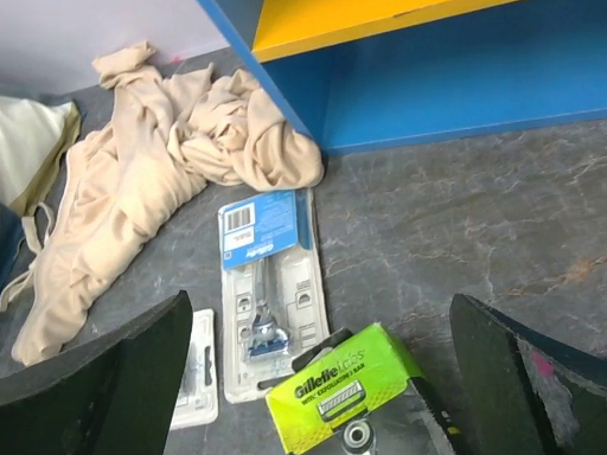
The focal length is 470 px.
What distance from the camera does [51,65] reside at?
746mm

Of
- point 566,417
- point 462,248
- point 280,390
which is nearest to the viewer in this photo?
point 566,417

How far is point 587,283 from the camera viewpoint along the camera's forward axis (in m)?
0.311

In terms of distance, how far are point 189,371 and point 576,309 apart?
326 mm

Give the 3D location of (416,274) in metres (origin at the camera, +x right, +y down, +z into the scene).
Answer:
(0.092, 0.038, 0.370)

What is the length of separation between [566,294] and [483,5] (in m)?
0.202

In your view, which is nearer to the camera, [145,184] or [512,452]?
[512,452]

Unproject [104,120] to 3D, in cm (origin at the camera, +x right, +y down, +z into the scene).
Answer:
(-28.4, -15.4, 68.2)

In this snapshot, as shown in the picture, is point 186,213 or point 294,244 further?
point 186,213

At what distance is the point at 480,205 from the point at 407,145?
9.5cm

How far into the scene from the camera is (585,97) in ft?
1.189

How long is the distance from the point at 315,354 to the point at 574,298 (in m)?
0.187

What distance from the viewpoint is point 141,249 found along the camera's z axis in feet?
1.713

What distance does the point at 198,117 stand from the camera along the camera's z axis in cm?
52.1

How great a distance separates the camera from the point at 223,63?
61.9cm

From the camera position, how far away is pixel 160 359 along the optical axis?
12.3cm

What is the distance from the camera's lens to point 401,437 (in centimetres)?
27.3

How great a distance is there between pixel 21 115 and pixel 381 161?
1.683ft

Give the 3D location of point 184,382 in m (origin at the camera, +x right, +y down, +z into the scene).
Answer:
(-0.107, 0.140, 0.420)

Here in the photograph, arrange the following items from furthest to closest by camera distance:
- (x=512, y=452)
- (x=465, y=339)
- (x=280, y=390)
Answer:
(x=280, y=390) → (x=465, y=339) → (x=512, y=452)

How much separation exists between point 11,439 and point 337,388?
25.9cm

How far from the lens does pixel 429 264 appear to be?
0.369 meters

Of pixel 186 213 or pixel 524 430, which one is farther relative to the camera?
pixel 186 213
